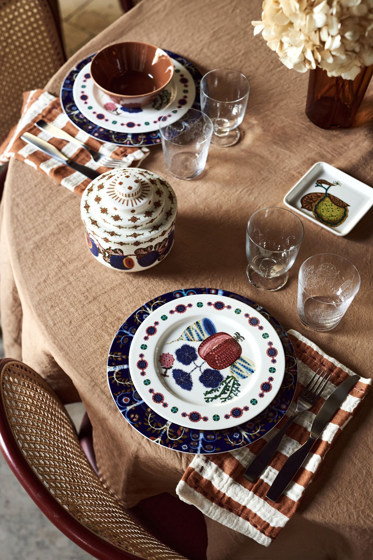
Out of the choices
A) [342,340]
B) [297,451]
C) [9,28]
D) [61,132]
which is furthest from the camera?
[9,28]

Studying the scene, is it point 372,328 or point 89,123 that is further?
point 89,123

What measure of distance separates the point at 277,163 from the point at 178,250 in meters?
0.30

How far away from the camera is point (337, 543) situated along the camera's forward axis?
685 millimetres

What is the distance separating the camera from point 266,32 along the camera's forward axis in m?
0.78

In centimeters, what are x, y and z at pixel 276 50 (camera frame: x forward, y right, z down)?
(80, 15, -38)

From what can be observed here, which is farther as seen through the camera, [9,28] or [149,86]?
[9,28]

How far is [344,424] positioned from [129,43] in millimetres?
867

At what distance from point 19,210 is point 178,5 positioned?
736 millimetres

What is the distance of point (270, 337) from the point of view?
2.41 ft

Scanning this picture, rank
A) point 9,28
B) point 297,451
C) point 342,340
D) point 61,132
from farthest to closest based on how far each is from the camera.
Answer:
point 9,28
point 61,132
point 342,340
point 297,451

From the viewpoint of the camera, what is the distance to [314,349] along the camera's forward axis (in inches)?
29.5

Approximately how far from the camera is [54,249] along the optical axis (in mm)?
860

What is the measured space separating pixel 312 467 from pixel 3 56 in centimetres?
123

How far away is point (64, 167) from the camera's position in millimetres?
947

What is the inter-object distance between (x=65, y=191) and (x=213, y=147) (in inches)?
12.6

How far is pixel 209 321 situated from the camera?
0.76 meters

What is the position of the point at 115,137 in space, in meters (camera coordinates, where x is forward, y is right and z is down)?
(0.98, -0.15, -0.29)

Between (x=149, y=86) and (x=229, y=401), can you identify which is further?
(x=149, y=86)

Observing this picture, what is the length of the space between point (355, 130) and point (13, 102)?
0.93 meters

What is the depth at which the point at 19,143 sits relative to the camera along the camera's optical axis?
38.5 inches

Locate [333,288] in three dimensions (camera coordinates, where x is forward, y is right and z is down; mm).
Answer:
(835, 255, 15)

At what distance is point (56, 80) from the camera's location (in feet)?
3.57
